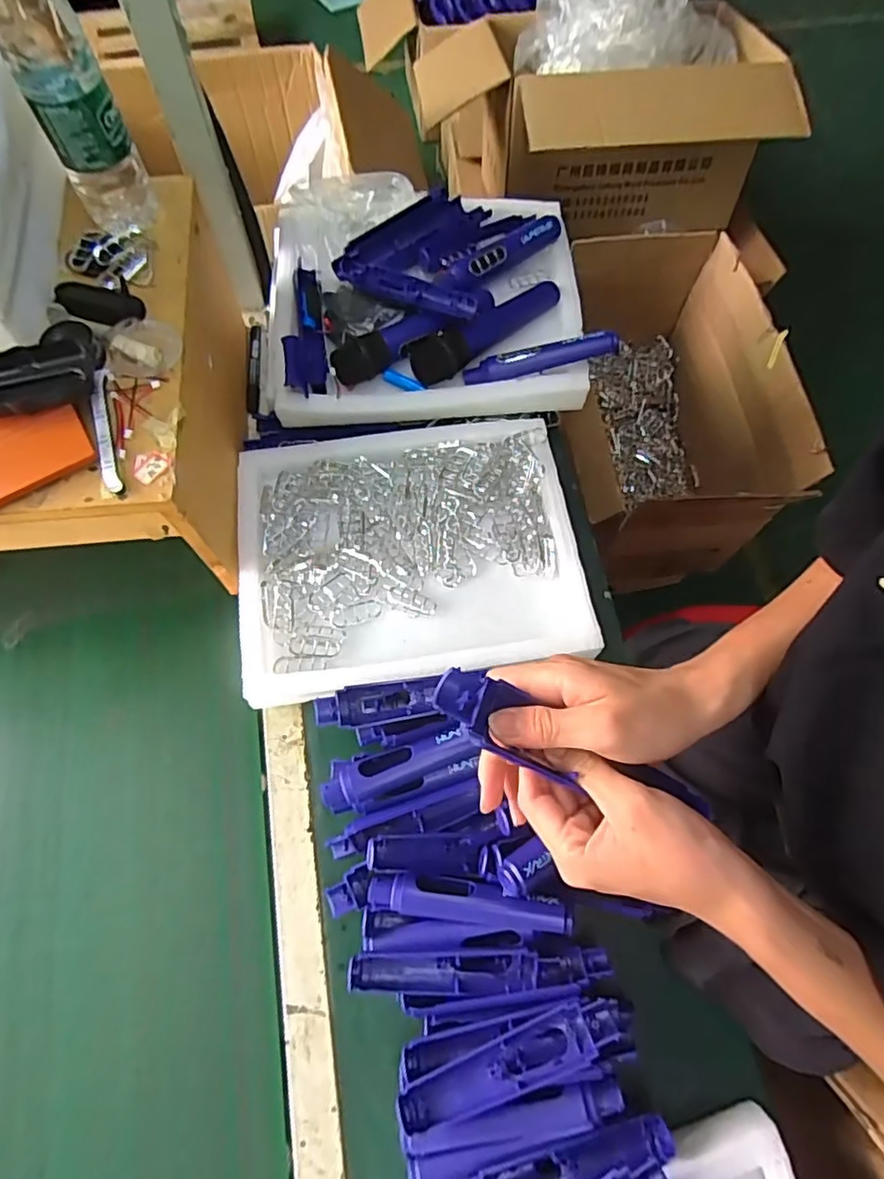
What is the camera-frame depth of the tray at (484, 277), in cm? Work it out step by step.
Opposite edges: (274, 303), (580, 303)
Real span across the line of sight: about 36.9 cm
Span in the image = 580 - 274 = 306 px
Focal length: about 610 px
Depth = focal length * real span / span in the image = 610 * 36.9 / 306 = 73.6 cm
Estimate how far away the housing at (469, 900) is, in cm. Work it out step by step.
Opposite edges: (368, 889), (571, 917)
Real span across the line of sight: about 17.5 cm
Span in the image = sqrt((571 - 368)^2 + (917 - 889)^2) = 205 px
Depth = focal length * real span / span in the image = 610 * 17.5 / 205 = 52.1 cm
